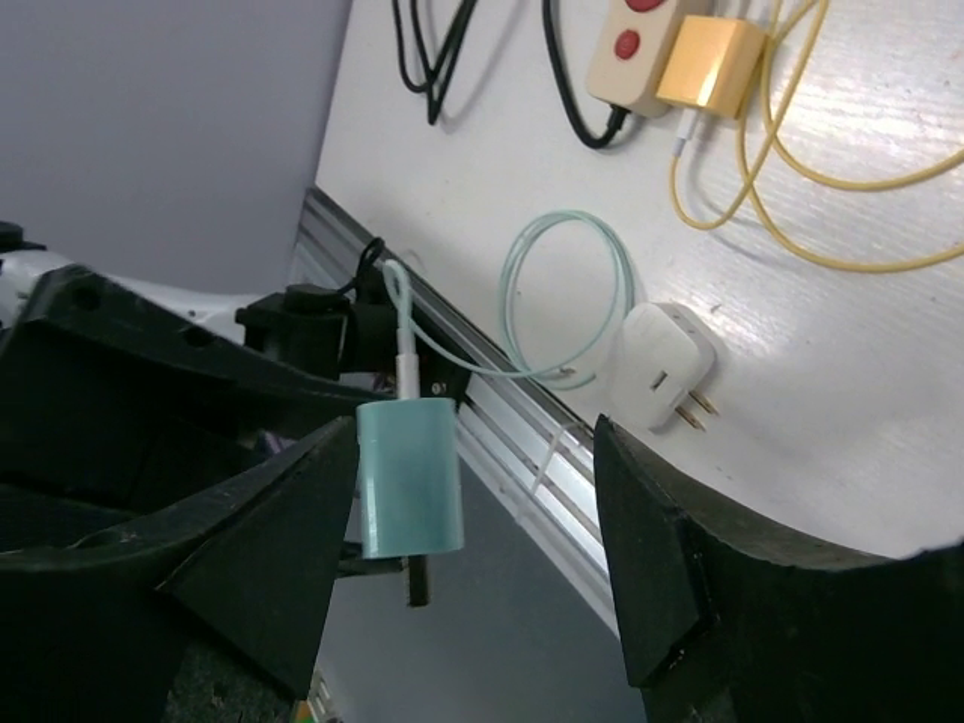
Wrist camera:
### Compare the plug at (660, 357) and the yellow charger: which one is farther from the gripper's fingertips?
the yellow charger

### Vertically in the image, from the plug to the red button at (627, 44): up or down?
up

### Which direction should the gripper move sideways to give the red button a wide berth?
left

